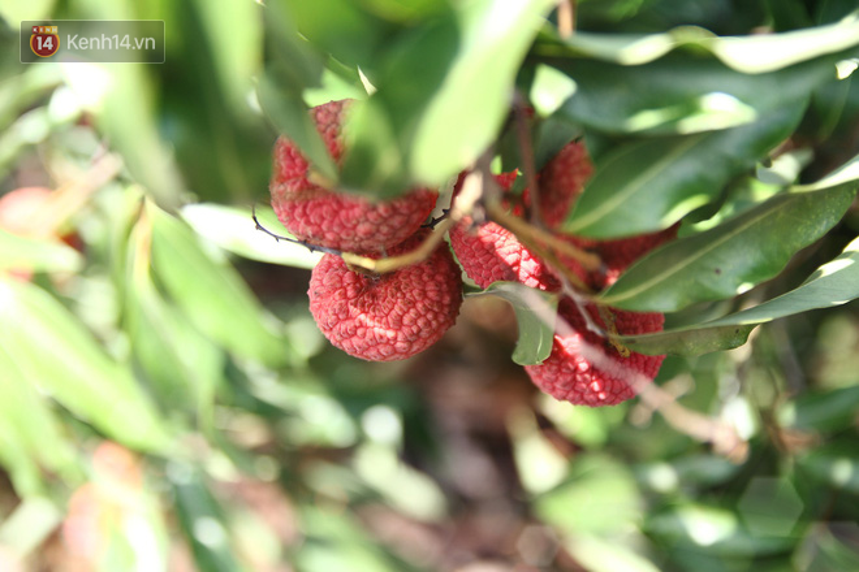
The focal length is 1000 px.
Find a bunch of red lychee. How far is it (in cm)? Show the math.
Location: (439, 277)
Edge pixels: (275, 211), (657, 328)
Apparent size = sqrt((657 - 275)^2 + (328 - 211)^2) = 400 px
Actual size ≈ 10.4 cm
Depth = focal length * actual size / apparent size = 1000 * 10.4 / 400 = 26.0 cm
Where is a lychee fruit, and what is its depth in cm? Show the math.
Location: (339, 207)
Edge pixels: (273, 155), (404, 239)
Apparent size = sqrt((404 - 273)^2 + (239 - 155)^2) = 156 px
Actual size ≈ 3.5 cm
Depth = focal length * actual size / apparent size = 1000 * 3.5 / 156 = 22.4 cm
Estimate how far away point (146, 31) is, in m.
0.176
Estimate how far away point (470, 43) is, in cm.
18.4
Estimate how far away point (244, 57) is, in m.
0.177
